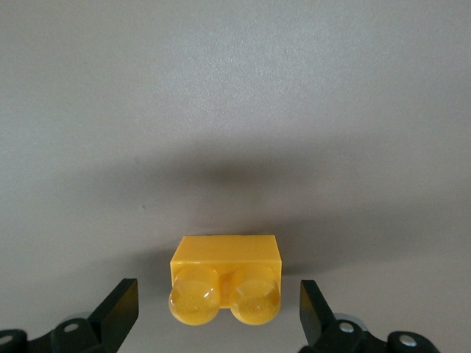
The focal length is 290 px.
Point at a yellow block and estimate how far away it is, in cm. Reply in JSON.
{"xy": [219, 271], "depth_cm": 16.5}
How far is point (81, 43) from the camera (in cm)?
16.7
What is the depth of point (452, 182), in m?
0.184
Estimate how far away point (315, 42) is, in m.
0.167
